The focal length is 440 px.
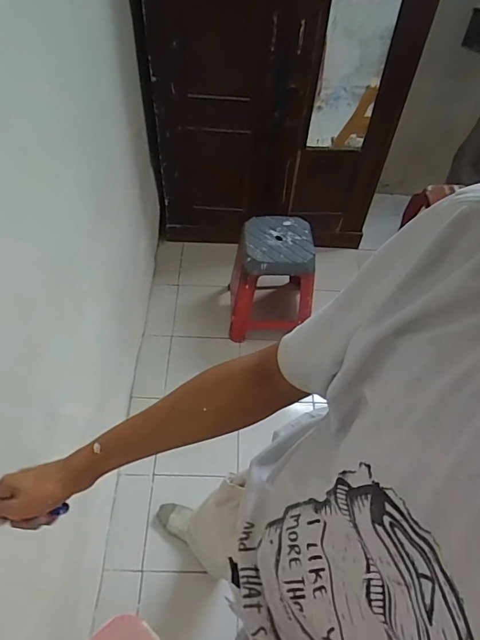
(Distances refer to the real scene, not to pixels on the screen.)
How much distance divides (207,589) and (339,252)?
1.655 m

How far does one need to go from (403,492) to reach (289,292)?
1881 millimetres

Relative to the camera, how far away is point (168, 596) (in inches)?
52.53

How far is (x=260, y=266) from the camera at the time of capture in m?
1.622

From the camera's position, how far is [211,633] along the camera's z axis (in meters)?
1.292

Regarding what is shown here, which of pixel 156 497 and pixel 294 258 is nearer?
pixel 156 497

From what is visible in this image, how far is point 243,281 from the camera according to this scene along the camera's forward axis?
66.41 inches

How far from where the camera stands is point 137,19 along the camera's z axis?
1464 mm

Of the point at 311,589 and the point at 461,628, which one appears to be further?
the point at 311,589

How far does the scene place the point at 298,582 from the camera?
412mm

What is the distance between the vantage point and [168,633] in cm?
127.5

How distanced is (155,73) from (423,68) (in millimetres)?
1118

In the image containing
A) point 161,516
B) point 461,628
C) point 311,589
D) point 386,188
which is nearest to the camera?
point 461,628

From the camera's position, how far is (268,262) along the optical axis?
1619 mm

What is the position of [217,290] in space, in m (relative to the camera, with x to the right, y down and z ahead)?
(-0.108, -0.145, 2.148)

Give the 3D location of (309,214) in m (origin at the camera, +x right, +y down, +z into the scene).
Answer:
(0.339, -0.515, 2.135)

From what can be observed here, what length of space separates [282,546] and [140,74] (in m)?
1.684

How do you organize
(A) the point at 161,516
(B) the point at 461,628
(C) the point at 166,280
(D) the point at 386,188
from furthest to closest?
(D) the point at 386,188 → (C) the point at 166,280 → (A) the point at 161,516 → (B) the point at 461,628

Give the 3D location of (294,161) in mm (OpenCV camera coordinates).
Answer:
(266, -771, 2134)

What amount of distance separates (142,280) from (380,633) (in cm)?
186.0

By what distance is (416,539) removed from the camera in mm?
276

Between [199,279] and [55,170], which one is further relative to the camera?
[199,279]

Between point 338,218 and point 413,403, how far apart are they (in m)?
2.042
